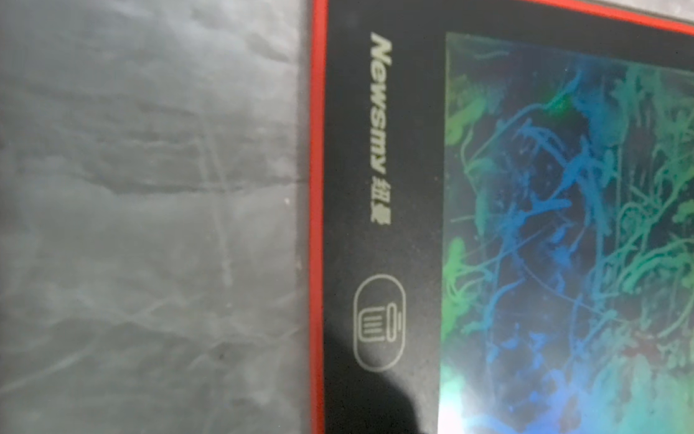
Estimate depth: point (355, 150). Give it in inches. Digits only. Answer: 3.6
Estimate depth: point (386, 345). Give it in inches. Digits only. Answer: 3.7
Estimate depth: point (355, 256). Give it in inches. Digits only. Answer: 3.6
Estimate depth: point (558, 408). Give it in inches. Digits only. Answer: 4.1
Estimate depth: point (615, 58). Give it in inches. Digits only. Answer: 4.0
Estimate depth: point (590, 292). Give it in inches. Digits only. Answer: 4.1
